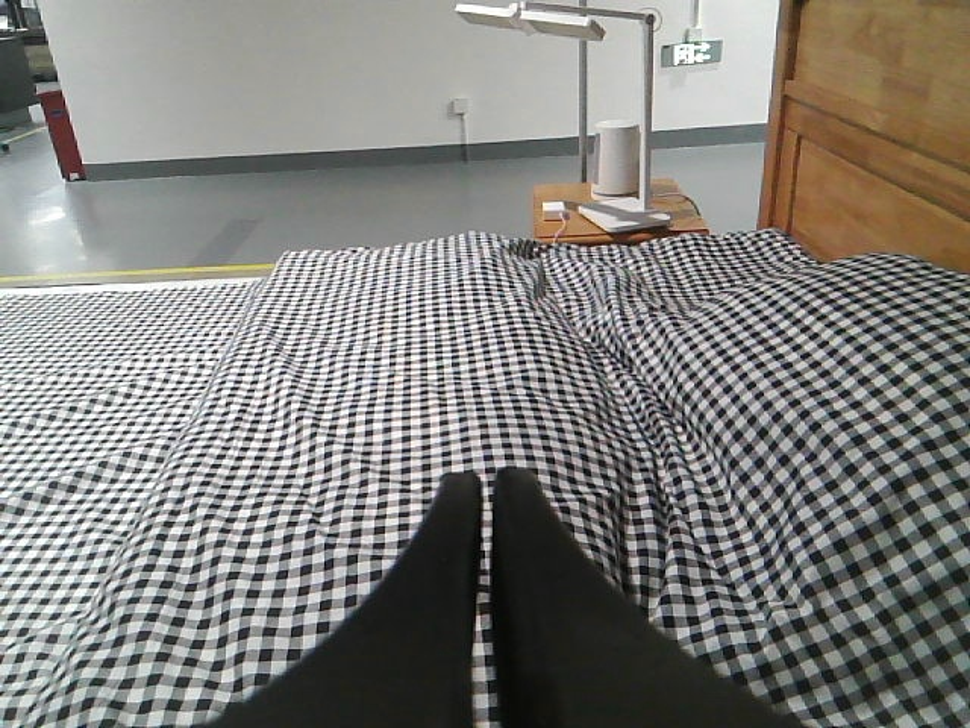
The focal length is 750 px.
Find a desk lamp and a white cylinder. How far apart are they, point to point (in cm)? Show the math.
Desk lamp: at (625, 213), depth ~ 178.7 cm
White cylinder: at (617, 135), depth ~ 188.3 cm
Gap in the image plane ~ 21.1 cm
Depth gap = 188.3 - 178.7 = 9.6 cm
Total distance = sqrt(gap in the image plane**2 + depth gap**2) = sqrt(21.1**2 + 9.6**2) = 23.2 cm
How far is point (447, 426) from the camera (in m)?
0.82
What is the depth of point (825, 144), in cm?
128.5
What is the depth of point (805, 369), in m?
0.78
